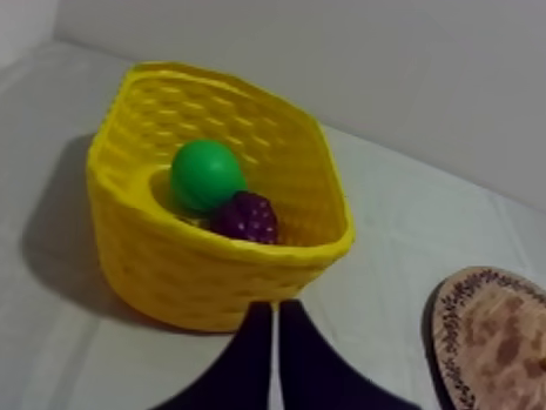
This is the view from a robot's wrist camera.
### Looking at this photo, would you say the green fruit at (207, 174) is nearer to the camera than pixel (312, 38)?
Yep.

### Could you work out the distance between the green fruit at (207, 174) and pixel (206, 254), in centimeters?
16.7

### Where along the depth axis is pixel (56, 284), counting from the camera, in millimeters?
315

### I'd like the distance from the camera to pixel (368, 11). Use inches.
23.4

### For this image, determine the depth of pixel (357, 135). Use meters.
0.703

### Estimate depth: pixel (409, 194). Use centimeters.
58.5

